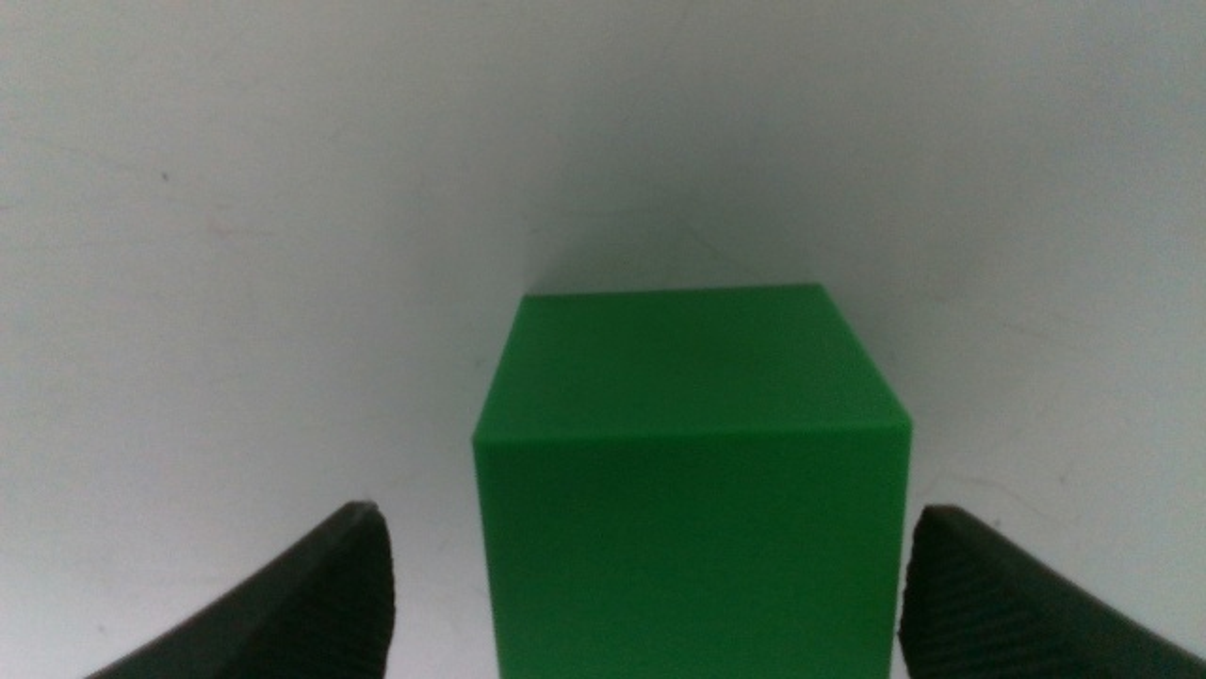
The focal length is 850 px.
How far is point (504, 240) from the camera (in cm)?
13.2
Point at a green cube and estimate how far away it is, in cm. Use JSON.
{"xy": [692, 434], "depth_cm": 9.1}
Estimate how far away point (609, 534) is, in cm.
9.5
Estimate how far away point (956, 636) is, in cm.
10.4
